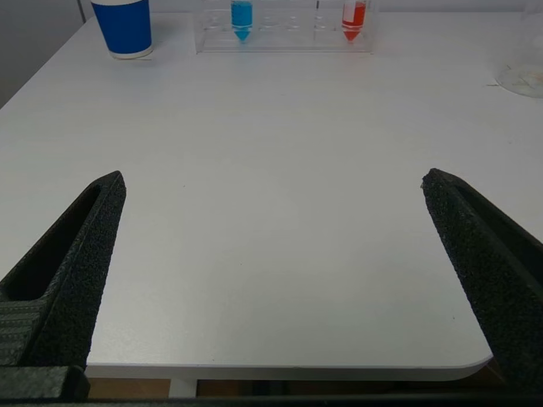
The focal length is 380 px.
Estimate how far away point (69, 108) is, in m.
0.418
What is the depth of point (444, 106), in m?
0.411
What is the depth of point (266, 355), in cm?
21.3
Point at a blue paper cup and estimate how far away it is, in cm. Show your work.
Location: (131, 24)
Endpoints: (98, 22), (149, 18)
Size in the image = sqrt((149 - 98)**2 + (22 - 18)**2) = 51 px
Physical size ~ 6.4 cm
Depth = focal length * physical size / size in the image = 380 * 6.4 / 51 = 47.7 cm
